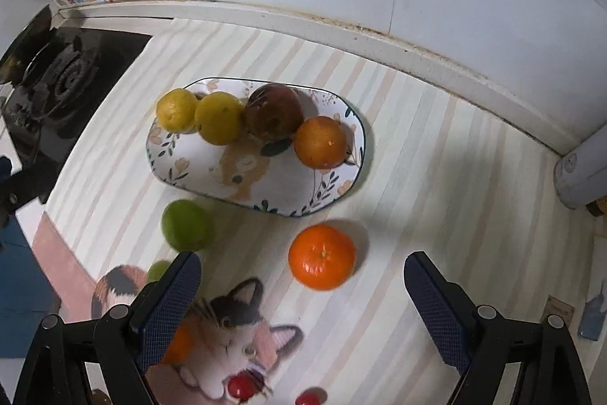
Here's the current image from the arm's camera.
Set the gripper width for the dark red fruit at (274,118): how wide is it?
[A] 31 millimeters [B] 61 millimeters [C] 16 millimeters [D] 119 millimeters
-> [B] 61 millimeters
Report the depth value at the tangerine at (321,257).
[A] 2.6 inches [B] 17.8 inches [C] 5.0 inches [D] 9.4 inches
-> [D] 9.4 inches
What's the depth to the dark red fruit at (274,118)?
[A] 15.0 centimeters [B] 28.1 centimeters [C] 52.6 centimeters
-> [B] 28.1 centimeters
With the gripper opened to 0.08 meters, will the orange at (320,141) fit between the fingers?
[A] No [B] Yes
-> [B] Yes
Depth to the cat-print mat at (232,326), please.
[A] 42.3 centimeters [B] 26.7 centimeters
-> [B] 26.7 centimeters
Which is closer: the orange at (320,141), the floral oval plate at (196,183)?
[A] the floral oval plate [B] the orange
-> [B] the orange
